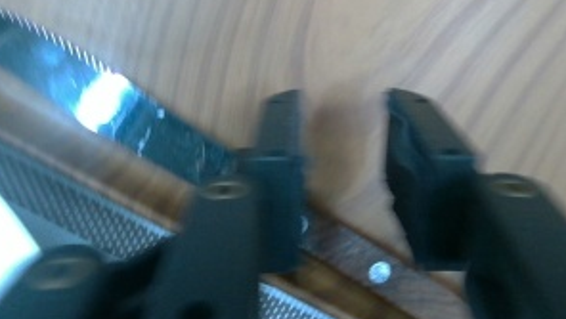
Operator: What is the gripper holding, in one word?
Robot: Nothing
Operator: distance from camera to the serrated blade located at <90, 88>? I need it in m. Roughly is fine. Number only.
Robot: 0.12
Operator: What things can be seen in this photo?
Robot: A knife with a toothed edge and a riveted handle, a wood-grain surface, a grey patterned surface and dark gripper fingers.
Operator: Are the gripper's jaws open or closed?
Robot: Open, with a gap between
